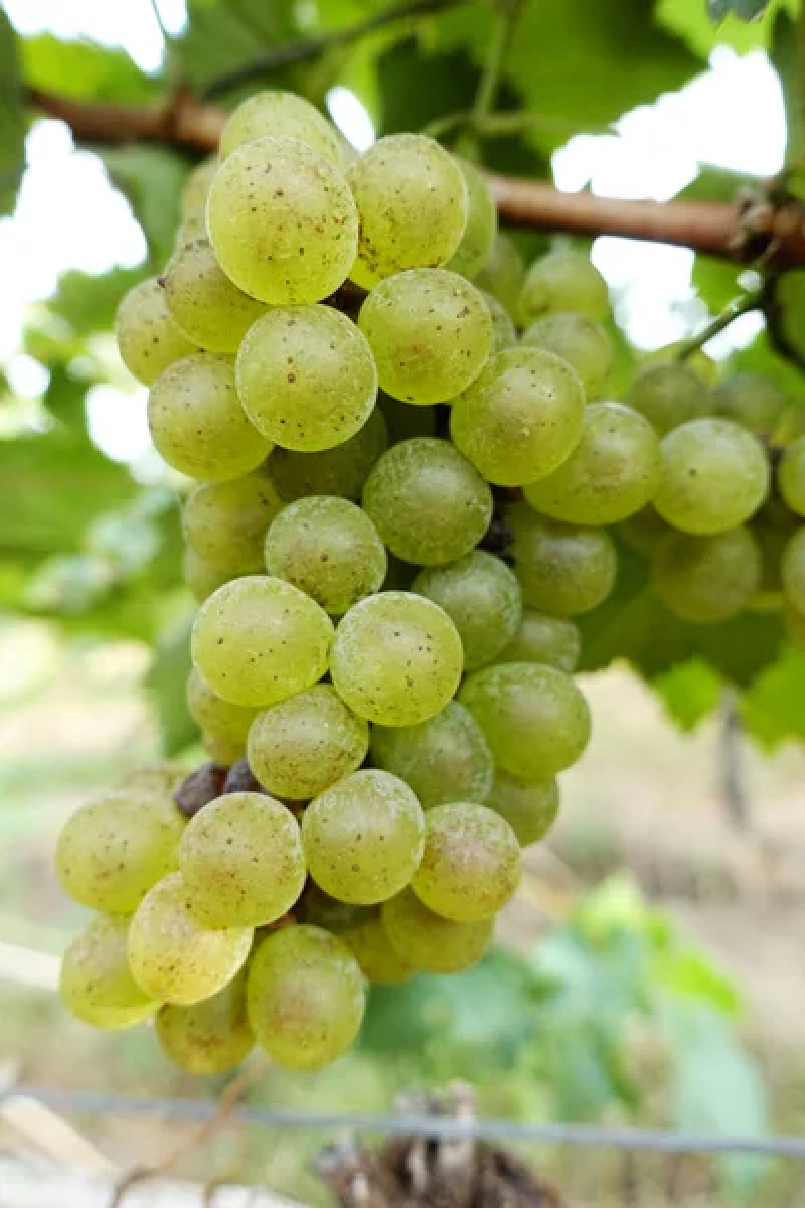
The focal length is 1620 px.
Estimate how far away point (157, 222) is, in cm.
24.9
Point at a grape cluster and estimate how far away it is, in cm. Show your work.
Position in the image: (379, 584)
Opposite edges: (266, 1043), (475, 174)
Size in pixels = √((475 - 266)² + (1043 - 174)²) = 894 px
Physical size ≈ 9.4 cm
Distance = focal length × physical size / size in pixels = 1620 × 9.4 / 894 = 17.0 cm
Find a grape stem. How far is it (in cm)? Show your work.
Position in the image: (721, 323)
Opposite edges: (677, 357), (761, 290)
Size in pixels = √((761 - 677)² + (357 - 290)²) = 107 px
Physical size ≈ 1.4 cm
Distance = focal length × physical size / size in pixels = 1620 × 1.4 / 107 = 21.2 cm
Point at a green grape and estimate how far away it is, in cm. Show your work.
Position in the image: (282, 222)
Opposite edges: (252, 141), (312, 300)
Size in pixels = √((312 - 252)² + (300 - 141)²) = 170 px
Physical size ≈ 1.7 cm
Distance = focal length × physical size / size in pixels = 1620 × 1.7 / 170 = 16.2 cm
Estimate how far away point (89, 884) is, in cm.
17.1
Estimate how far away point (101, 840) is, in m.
0.173
